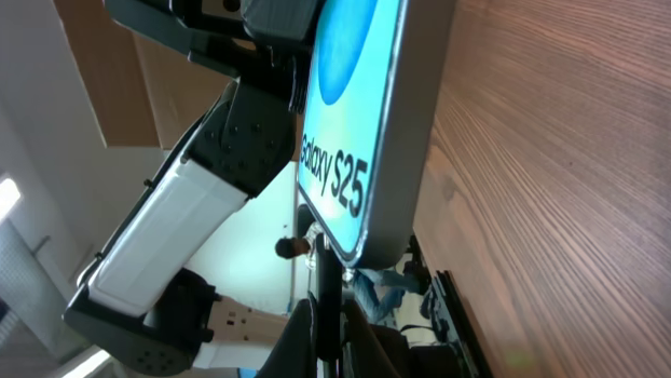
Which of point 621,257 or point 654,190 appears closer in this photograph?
point 654,190

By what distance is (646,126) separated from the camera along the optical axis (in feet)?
0.828

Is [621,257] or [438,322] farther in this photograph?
[438,322]

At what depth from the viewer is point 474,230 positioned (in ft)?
1.601

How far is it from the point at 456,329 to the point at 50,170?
297.5cm

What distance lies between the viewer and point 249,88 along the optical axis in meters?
0.207

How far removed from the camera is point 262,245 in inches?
127.95

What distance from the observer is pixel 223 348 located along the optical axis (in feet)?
1.183

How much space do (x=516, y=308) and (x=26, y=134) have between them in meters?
3.004

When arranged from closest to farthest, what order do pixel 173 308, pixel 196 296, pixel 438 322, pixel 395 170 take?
pixel 395 170 → pixel 173 308 → pixel 196 296 → pixel 438 322

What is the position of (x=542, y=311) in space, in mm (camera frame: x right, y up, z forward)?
(207, -123, 352)

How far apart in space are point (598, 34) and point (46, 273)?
10.355 ft

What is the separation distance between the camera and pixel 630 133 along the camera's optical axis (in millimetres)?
264

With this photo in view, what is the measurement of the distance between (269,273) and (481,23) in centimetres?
327.7

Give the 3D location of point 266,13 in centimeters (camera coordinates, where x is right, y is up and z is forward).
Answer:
(-2.0, 5.2, 10.2)

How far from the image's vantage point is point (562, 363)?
325 millimetres

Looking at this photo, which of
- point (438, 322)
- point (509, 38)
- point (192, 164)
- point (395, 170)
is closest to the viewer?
point (395, 170)

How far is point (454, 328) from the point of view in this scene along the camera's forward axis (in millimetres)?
483

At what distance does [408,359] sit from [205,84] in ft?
2.267

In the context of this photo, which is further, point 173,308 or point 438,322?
point 438,322

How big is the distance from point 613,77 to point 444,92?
12.60 inches

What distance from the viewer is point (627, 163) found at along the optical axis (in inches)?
10.46

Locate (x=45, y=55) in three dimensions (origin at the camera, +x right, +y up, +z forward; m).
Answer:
(-1.805, 0.831, 2.124)
